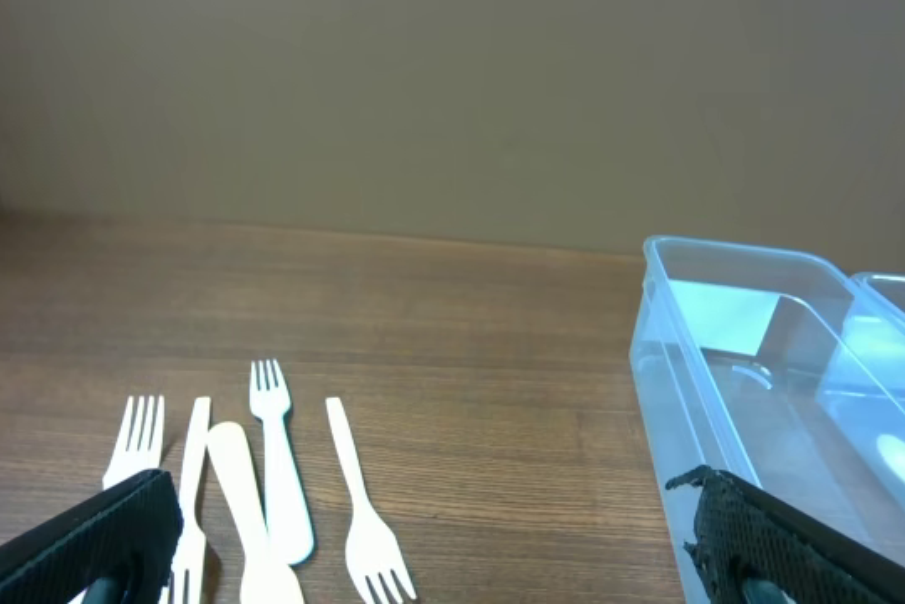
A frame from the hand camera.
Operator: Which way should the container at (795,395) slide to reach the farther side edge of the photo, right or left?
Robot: left
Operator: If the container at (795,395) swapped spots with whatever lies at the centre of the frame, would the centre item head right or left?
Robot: right
